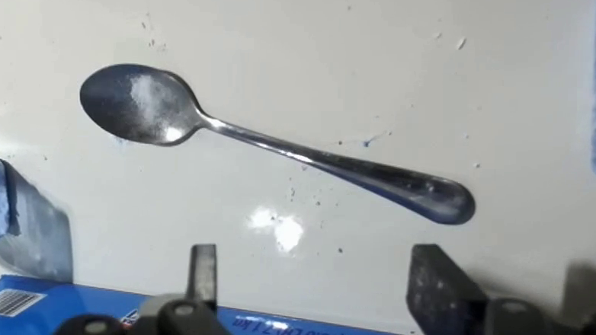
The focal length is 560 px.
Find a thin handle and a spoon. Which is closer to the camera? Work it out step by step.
Thin handle: pixel (433, 196), depth ≈ 22.6 cm
Spoon: pixel (138, 100), depth ≈ 28.4 cm
Compare the depths: 22.6 < 28.4
Closer: thin handle
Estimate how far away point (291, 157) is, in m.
0.252
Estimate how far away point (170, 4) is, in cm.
25.3
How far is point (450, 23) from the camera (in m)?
0.198
